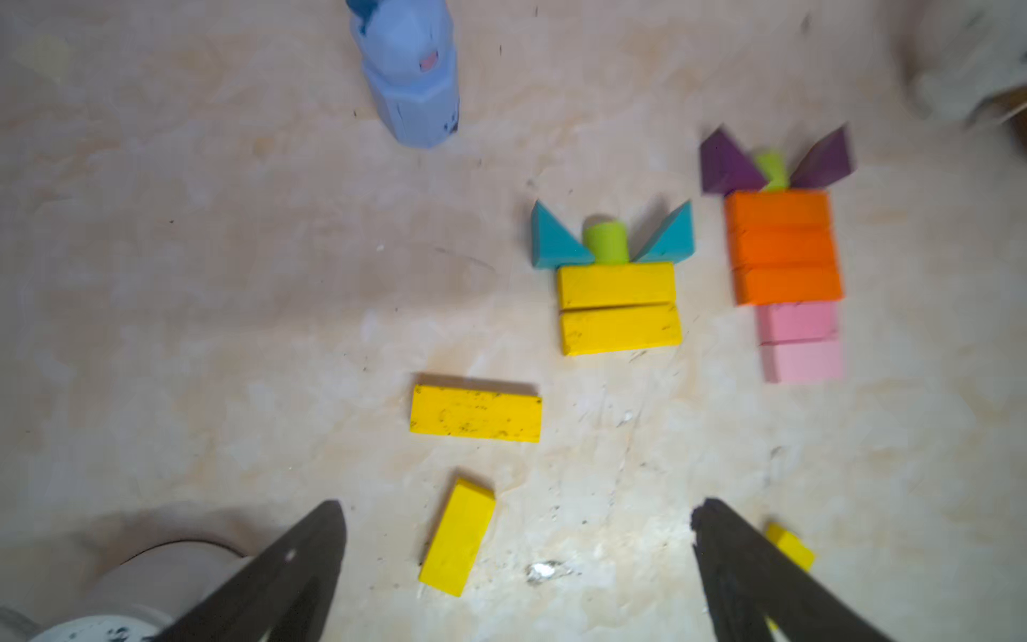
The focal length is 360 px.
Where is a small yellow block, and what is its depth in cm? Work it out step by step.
Pixel: (636, 284)
Opposite edges: (557, 288), (674, 281)
Apparent span = sqrt((674 - 557)**2 + (288 - 281)**2) = 117 px
Real span ~ 9.2 cm
Distance from the camera = focal length * real span / apparent span = 360 * 9.2 / 117 = 28.3 cm
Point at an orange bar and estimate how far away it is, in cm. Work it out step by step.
Pixel: (765, 286)
Opposite edges: (735, 287), (840, 281)
Apparent span = sqrt((840 - 735)**2 + (287 - 281)**2) = 105 px
Real span ~ 8.9 cm
Distance from the camera = focal length * real span / apparent span = 360 * 8.9 / 105 = 30.5 cm
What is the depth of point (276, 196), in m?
0.266
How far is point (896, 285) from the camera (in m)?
0.321
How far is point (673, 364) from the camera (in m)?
0.287
